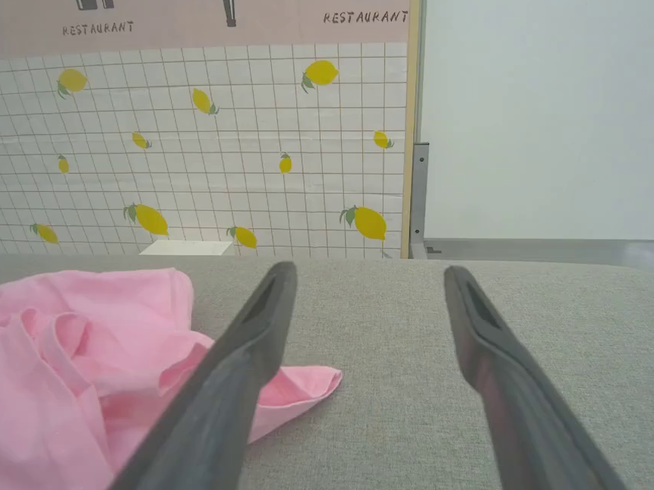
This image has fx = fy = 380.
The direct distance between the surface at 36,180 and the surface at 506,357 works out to 128.9 centimetres.
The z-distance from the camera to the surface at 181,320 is 29.4 centimetres.
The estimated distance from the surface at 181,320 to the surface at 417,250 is 84.1 centimetres.
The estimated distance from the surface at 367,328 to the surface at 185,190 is 80.8 centimetres.
